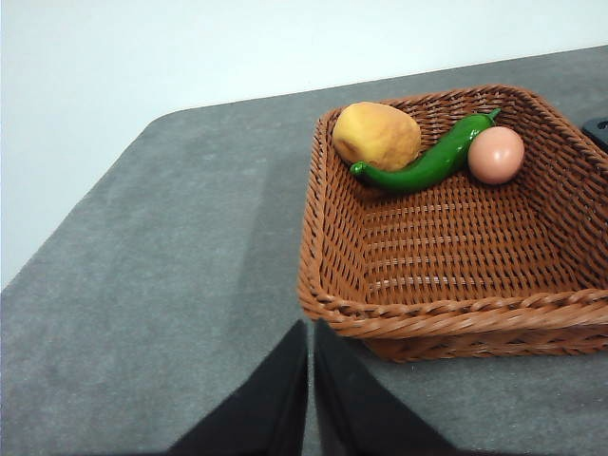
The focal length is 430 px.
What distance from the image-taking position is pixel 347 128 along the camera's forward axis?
1.153 feet

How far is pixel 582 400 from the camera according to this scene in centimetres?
21.3

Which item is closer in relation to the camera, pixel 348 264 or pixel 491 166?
pixel 348 264

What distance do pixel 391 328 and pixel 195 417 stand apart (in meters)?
0.12

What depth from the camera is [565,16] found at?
25.78 inches

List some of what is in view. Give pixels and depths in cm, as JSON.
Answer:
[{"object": "green chilli pepper", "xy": [427, 161], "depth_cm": 37.0}, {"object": "orange-yellow oblong fruit", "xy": [375, 136], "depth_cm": 34.5}]

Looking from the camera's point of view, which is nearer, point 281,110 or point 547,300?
point 547,300

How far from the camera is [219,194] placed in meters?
0.46

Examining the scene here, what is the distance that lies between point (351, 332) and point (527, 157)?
248 mm

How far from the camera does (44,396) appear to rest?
0.876ft

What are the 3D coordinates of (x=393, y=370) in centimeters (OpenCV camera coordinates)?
(4.7, 8.0, 24.4)

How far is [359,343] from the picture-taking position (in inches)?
10.33

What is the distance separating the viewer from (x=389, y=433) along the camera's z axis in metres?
0.07

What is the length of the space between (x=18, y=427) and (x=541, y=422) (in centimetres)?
28.5

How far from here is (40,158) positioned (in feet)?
2.41

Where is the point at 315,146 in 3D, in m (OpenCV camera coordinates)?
(0.004, -0.070, 0.367)

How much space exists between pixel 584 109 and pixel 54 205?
817 millimetres

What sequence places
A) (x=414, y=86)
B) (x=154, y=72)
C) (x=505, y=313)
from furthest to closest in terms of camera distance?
(x=154, y=72) → (x=414, y=86) → (x=505, y=313)
